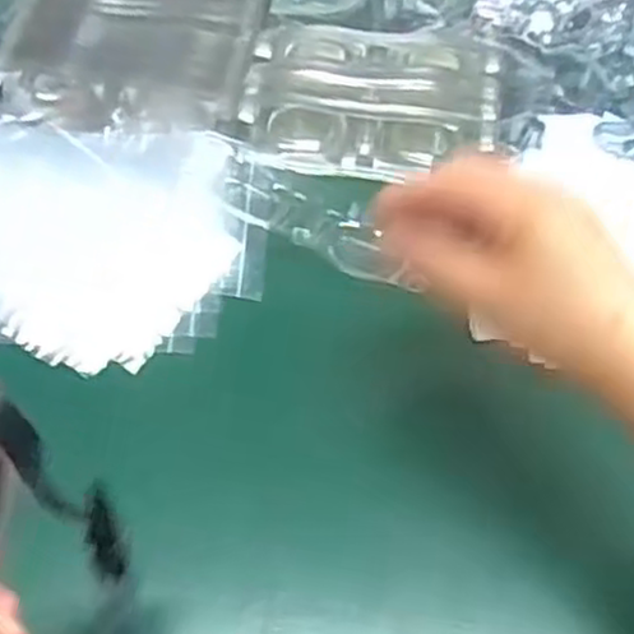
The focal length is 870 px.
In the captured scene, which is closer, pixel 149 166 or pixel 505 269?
pixel 505 269

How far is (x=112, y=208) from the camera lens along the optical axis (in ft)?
1.75

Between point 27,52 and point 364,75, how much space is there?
0.21 metres

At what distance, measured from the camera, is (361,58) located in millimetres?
592

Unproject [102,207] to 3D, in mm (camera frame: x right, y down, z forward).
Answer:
(-129, -65, 536)

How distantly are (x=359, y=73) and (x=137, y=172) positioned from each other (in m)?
0.16

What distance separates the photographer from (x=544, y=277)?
0.34 meters

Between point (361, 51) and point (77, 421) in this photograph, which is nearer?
point (77, 421)

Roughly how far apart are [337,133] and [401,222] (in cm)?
17.5

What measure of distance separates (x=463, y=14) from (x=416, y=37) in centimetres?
4.6

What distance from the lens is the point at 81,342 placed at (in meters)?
0.48

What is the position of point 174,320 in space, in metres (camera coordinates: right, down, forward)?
(-0.080, 0.003, 0.494)

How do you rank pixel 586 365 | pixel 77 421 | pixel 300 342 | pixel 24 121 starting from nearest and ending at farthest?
pixel 586 365, pixel 77 421, pixel 300 342, pixel 24 121

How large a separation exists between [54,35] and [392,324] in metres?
0.28

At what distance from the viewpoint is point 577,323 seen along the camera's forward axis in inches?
13.19

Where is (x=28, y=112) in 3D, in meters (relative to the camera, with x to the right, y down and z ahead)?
(-0.188, -0.132, 0.587)

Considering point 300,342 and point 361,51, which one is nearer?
point 300,342

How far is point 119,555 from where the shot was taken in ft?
1.15

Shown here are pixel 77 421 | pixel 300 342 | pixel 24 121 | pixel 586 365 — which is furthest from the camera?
pixel 24 121

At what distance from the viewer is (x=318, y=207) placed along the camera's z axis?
0.53 meters

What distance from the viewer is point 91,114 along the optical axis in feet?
1.92

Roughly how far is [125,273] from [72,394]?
81 mm

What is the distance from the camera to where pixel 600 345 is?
331 millimetres
